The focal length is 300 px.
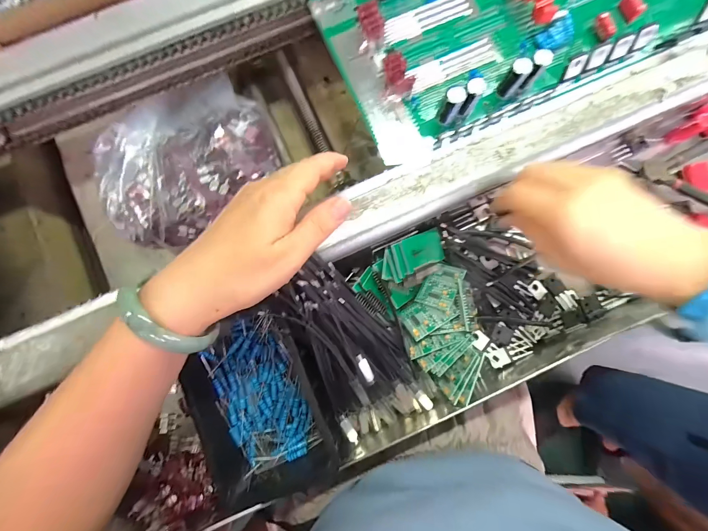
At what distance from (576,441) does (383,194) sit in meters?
1.019

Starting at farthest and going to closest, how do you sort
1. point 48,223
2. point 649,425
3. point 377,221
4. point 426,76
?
point 649,425, point 48,223, point 426,76, point 377,221

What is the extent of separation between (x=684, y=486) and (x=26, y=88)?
1.065 metres

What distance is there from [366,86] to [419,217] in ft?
0.442

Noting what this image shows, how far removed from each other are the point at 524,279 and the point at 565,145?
0.125 meters

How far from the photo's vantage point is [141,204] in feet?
0.961

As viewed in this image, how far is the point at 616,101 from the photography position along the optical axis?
25.9 cm

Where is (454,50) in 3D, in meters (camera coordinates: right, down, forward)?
(0.093, -0.200, 0.277)

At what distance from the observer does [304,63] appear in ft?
1.261

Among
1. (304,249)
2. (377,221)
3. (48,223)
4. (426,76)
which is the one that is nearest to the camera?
(304,249)

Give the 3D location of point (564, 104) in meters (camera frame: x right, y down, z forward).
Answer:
(0.183, -0.140, 0.258)

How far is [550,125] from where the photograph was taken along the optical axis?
25.6cm

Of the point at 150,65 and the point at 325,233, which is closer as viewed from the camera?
the point at 325,233

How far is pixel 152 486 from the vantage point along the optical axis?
25.8 centimetres

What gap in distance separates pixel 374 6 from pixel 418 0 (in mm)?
56

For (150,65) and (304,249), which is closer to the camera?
(304,249)

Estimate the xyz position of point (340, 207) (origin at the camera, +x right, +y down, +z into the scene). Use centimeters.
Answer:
(-0.9, -3.7, 19.0)

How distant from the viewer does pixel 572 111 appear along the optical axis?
10.14 inches

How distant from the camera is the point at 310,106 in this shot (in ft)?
1.124

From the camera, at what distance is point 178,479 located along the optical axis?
0.850 ft

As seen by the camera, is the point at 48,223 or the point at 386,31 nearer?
the point at 386,31

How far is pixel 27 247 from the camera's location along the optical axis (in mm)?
371

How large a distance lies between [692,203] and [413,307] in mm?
311
